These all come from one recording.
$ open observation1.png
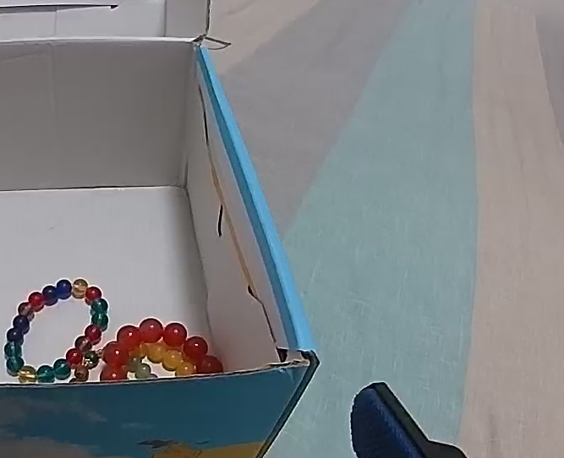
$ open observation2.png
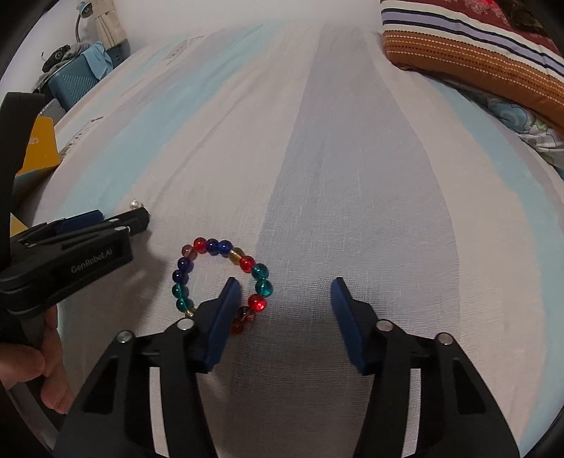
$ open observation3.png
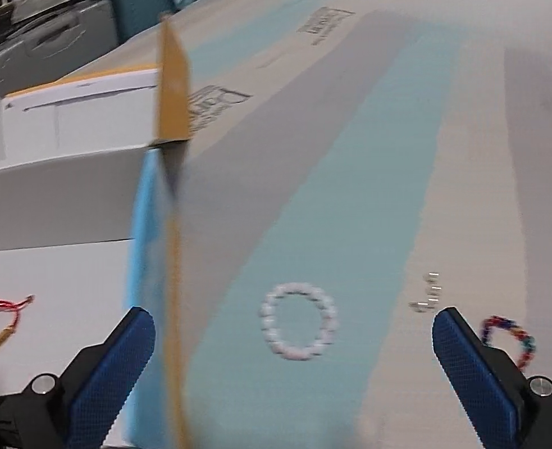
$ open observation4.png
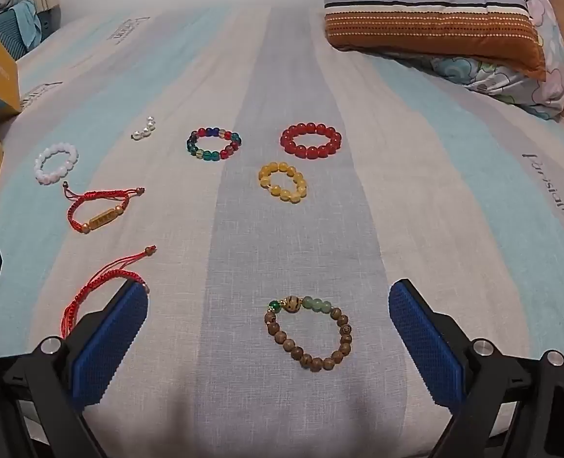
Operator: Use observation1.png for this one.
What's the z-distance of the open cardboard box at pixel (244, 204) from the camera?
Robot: ~22.0 cm
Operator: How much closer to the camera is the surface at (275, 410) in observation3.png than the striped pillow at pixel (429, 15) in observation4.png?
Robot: 31.5 cm
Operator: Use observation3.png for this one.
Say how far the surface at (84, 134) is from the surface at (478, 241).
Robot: ~57.6 cm
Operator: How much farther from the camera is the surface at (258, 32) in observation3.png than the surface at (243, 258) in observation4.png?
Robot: 58.1 cm
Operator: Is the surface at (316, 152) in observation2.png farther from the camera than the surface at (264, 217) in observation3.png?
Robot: No
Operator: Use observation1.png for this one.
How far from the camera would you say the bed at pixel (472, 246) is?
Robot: ~41.7 cm
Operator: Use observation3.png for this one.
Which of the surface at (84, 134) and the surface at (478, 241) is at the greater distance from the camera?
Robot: The surface at (84, 134)
